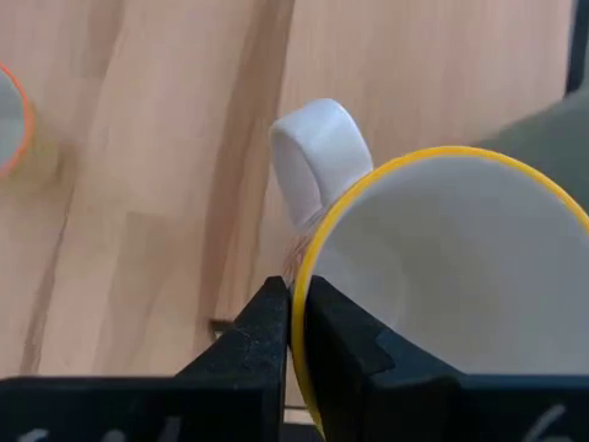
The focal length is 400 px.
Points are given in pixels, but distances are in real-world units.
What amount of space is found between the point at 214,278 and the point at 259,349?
0.299 m

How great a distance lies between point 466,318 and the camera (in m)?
0.141

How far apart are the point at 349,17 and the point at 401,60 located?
0.139 feet

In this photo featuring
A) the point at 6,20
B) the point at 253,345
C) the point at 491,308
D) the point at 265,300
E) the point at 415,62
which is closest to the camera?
the point at 253,345

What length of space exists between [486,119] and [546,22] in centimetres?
9.1

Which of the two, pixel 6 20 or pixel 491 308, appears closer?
pixel 491 308

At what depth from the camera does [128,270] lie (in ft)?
1.088

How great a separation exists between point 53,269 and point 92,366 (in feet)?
0.288

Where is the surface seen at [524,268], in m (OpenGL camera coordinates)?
(0.071, -0.015, -0.129)

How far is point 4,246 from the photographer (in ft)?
0.989

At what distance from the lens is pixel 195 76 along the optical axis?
1.183 feet

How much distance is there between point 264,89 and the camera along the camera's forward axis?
0.381 meters

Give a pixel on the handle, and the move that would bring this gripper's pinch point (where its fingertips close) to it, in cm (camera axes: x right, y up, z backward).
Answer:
[318, 141], offset (0.6, 4.1, -0.4)

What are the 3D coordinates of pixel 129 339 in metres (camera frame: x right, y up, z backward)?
(-0.142, -0.102, -0.328)

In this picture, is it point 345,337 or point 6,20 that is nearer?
point 345,337

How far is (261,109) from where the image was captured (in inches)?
14.92

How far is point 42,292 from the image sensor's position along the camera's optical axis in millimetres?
309

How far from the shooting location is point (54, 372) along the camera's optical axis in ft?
1.010
